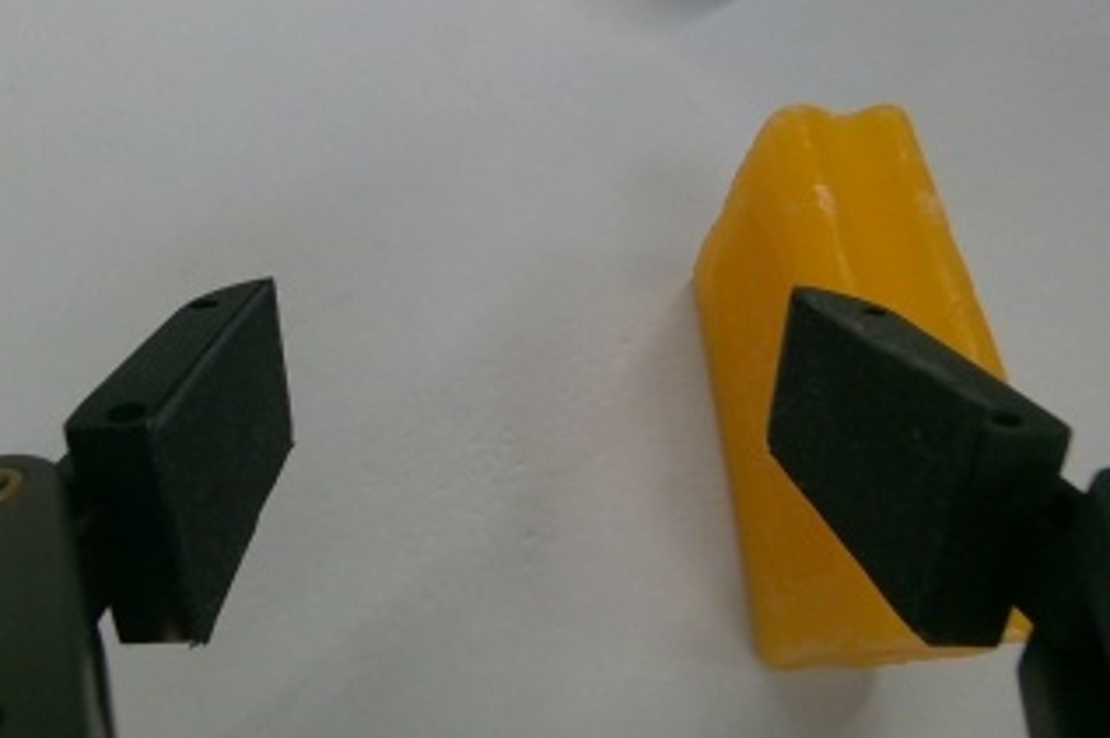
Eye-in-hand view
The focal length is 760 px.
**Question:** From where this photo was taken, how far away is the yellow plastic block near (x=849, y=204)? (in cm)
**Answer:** It's roughly 14.8 centimeters from the lens.

